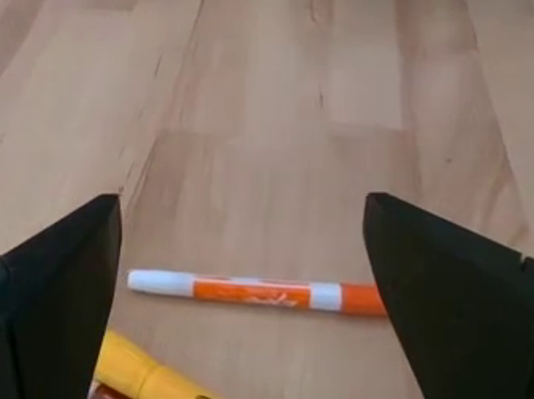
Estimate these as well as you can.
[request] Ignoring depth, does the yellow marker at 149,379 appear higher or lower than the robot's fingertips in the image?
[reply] Lower.
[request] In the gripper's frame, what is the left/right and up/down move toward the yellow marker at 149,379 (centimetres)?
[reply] 2.9 cm to the left, 9.2 cm down.
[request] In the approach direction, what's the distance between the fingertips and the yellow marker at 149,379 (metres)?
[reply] 0.047 m.
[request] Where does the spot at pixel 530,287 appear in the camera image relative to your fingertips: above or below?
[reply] Below.
